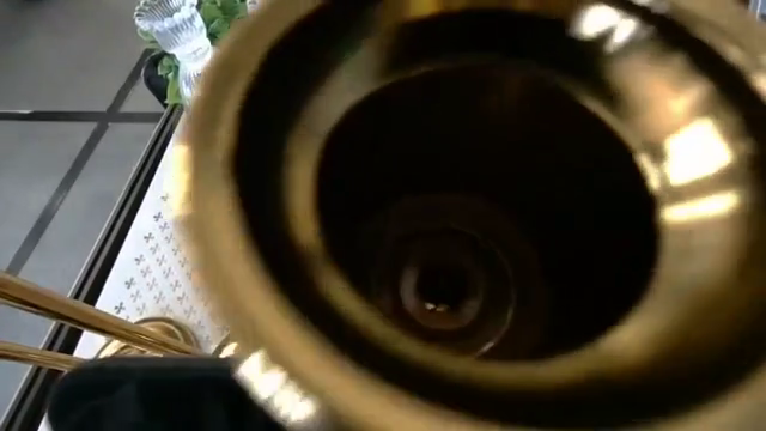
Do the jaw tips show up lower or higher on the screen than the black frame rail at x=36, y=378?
Higher.

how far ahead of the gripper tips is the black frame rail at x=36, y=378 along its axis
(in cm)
Approx. 18.7 cm.

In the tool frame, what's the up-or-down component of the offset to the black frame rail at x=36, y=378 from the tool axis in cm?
Down by 20.6 cm.

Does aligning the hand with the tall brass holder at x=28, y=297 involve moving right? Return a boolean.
False

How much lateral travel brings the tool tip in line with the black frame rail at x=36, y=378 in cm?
Left by 33.5 cm.

